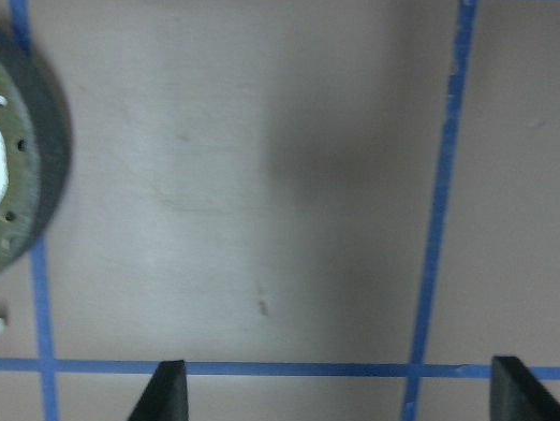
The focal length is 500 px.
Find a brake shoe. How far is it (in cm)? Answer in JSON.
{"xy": [4, 200], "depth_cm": 27.7}
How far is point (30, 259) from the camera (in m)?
0.306
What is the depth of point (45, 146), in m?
0.267
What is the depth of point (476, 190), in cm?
30.0
